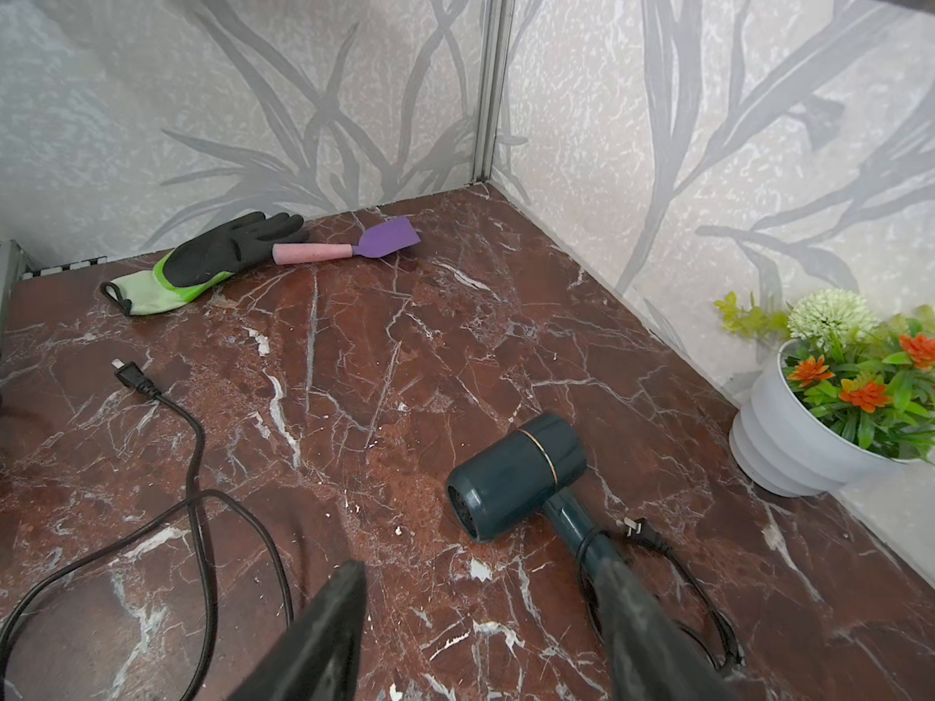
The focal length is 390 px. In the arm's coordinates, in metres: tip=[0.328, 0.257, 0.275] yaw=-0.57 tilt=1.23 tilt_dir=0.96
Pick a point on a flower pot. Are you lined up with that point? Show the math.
Flower pot: pixel (779, 449)
Going straight down, the gripper lands at: (441, 697)
Offset right in the image ≈ 0.308 m
Offset up in the image ≈ 0.170 m
Image right, in the arm's axes = (cos(yaw), sin(yaw)) = (cos(-0.57), sin(-0.57)) = (0.842, -0.540)
Image up, in the arm's axes = (-sin(yaw), cos(yaw)) = (0.540, 0.842)
Move = offset right × image right + offset up × image up = 0.308 × (0.842, -0.540) + 0.170 × (0.540, 0.842) = (0.351, -0.023) m
Target = tip + move = (0.328, 0.257) + (0.351, -0.023) = (0.679, 0.234) m
Distance to move = √(0.351² + (-0.023)²) = 0.352 m
Lined up (within 0.02 m)? 0.352 ≥ 0.02, so no
